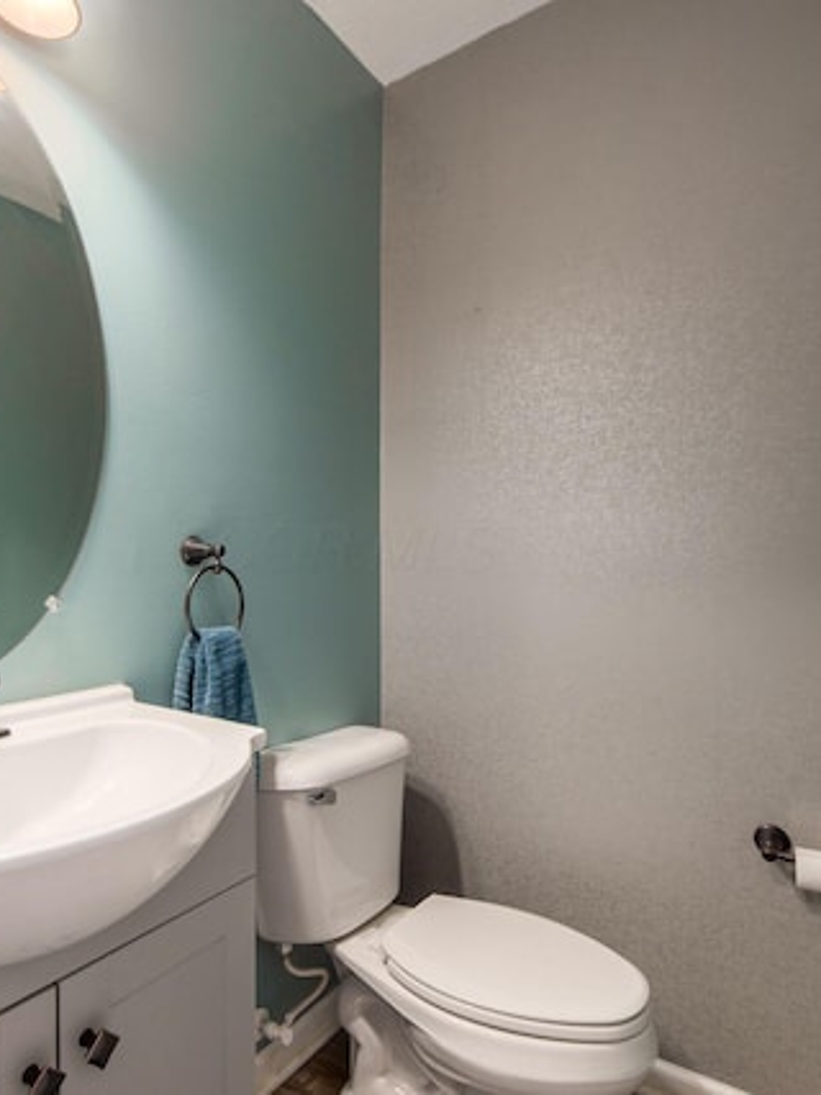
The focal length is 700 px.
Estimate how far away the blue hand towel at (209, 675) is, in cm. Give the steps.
Opposite edges: (221, 625), (221, 719)
Real size ≈ 16.9 cm
Apparent size = 719 - 625 = 94 px
Distance from the camera = focal length · real size / apparent size = 700 · 16.9 / 94 = 125.9 cm
